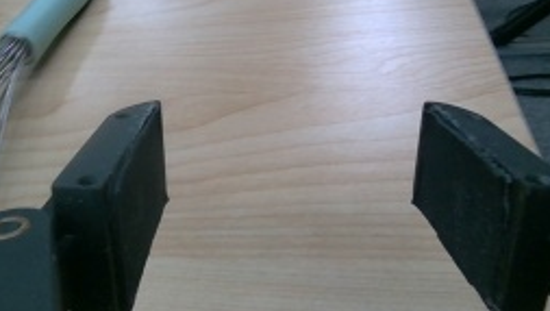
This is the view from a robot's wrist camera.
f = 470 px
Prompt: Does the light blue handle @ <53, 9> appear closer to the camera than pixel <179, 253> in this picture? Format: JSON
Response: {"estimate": false}

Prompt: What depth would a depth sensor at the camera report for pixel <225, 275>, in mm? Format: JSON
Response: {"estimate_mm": 147}

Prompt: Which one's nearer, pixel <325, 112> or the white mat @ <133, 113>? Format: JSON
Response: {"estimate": null}

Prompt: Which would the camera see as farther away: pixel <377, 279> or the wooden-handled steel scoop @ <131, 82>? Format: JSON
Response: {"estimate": null}

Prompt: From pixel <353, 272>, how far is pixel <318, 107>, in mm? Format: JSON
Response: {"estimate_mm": 79}

